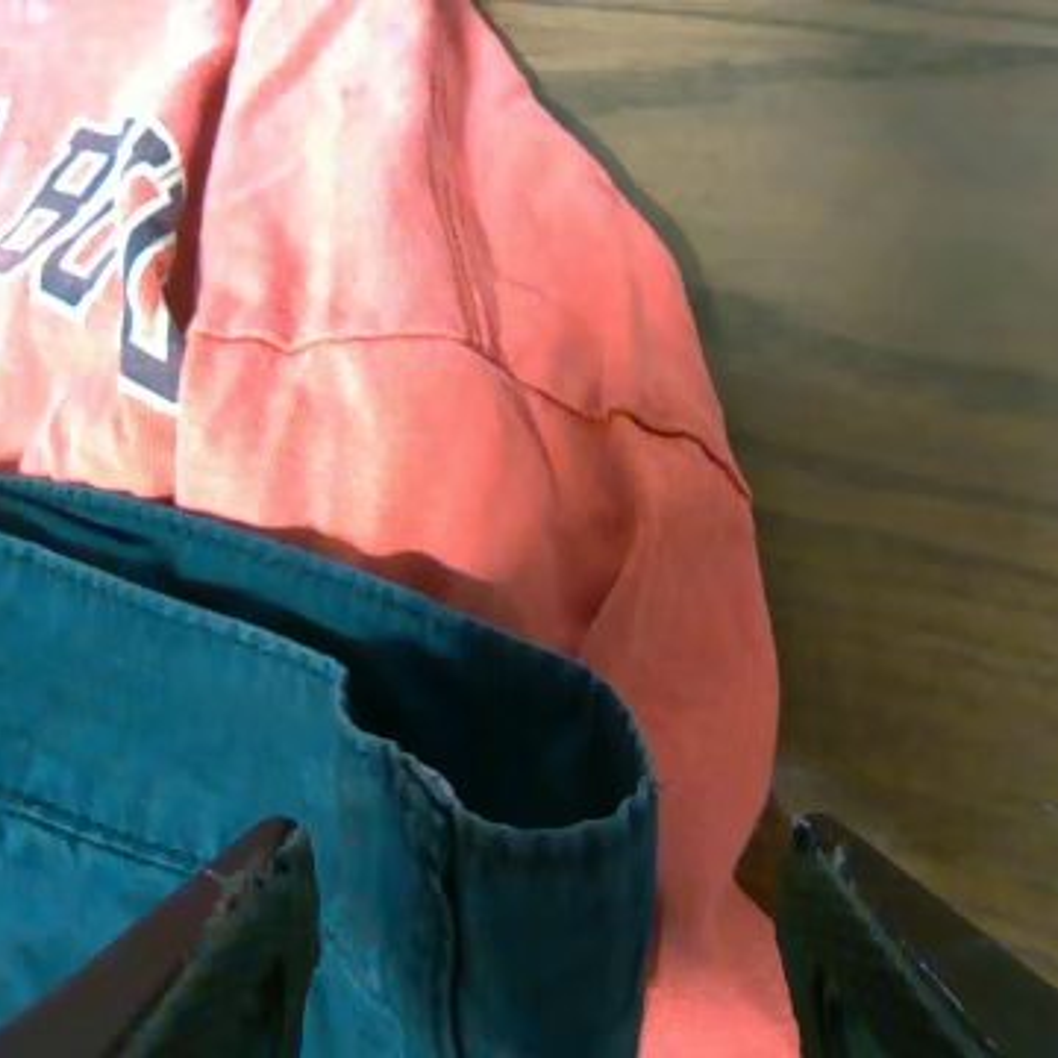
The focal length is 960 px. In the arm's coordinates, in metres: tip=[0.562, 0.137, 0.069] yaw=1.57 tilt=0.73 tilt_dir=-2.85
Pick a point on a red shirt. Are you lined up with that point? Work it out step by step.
Red shirt: pixel (454, 324)
Where the gripper would land if lowered straight down: (582, 851)
Offset right in the picture ≈ -0.024 m
Offset up in the picture ≈ 0.077 m
Picture right, in the arm's axes = (cos(yaw), sin(yaw)) = (cos(1.57), sin(1.57)) = (0.001, 1.000)
Picture up, in the arm's axes = (-sin(yaw), cos(yaw)) = (-1.000, 0.001)
Move = offset right * picture right + offset up * picture up = -0.024 * (0.001, 1.000) + 0.077 * (-1.000, 0.001) = (-0.077, -0.024) m
Target = tip + move = (0.562, 0.137) + (-0.077, -0.024) = (0.485, 0.113) m
Distance to move = sqrt((-0.077)^2 + (-0.024)^2) = 0.081 m
Lined up (within 0.02 m)? 0.081 >= 0.02, so no
